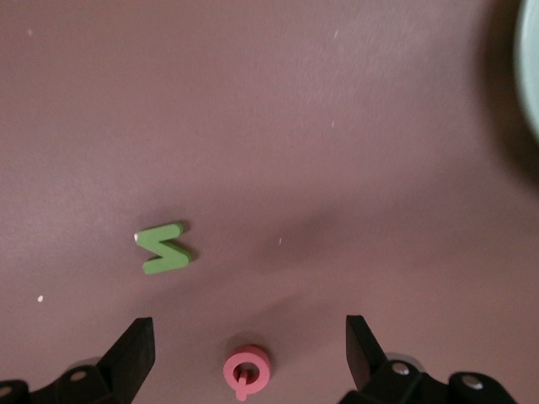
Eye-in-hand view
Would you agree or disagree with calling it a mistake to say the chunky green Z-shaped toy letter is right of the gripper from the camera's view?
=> agree
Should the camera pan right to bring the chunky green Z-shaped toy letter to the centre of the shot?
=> no
